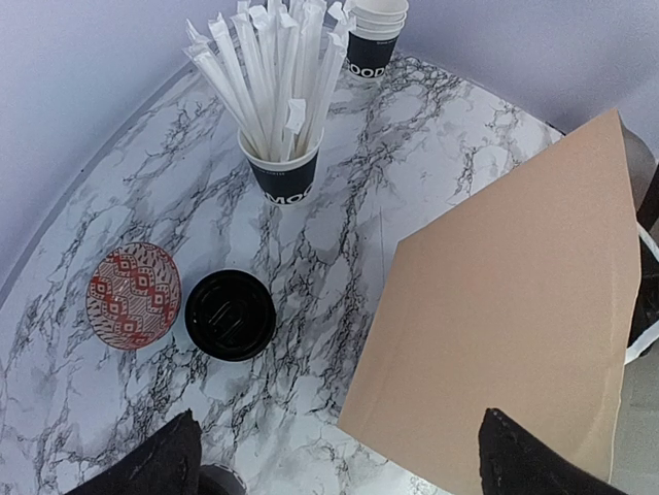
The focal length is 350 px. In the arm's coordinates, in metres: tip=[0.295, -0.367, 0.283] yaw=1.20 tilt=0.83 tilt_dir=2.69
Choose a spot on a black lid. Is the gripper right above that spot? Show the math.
Black lid: pixel (230, 308)
Where the gripper would land: (320, 405)
Gap right in the picture ≈ -0.092 m
Gap up in the picture ≈ 0.095 m
Picture right, in the arm's axes = (cos(yaw), sin(yaw)) = (cos(1.20), sin(1.20)) = (0.362, 0.932)
Picture up, in the arm's axes = (-sin(yaw), cos(yaw)) = (-0.932, 0.362)
Move = gap right × picture right + gap up × picture up = -0.092 × (0.362, 0.932) + 0.095 × (-0.932, 0.362) = (-0.122, -0.051) m
New position = tip + move = (0.295, -0.367) + (-0.122, -0.051) = (0.173, -0.418) m
Distance to move = √((-0.122)² + (-0.051)²) = 0.132 m
Lined up (within 0.02 m)? 0.132 ≥ 0.02, so no
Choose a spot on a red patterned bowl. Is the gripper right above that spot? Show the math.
Red patterned bowl: pixel (134, 291)
Where the gripper would land: (320, 405)
Gap right in the picture ≈ -0.220 m
Gap up in the picture ≈ 0.116 m
Picture right, in the arm's axes = (cos(yaw), sin(yaw)) = (cos(1.20), sin(1.20)) = (0.362, 0.932)
Picture up, in the arm's axes = (-sin(yaw), cos(yaw)) = (-0.932, 0.362)
Move = gap right × picture right + gap up × picture up = -0.220 × (0.362, 0.932) + 0.116 × (-0.932, 0.362) = (-0.188, -0.163) m
New position = tip + move = (0.295, -0.367) + (-0.188, -0.163) = (0.107, -0.530) m
Distance to move = √((-0.188)² + (-0.163)²) = 0.249 m
Lined up (within 0.02 m)? 0.249 ≥ 0.02, so no
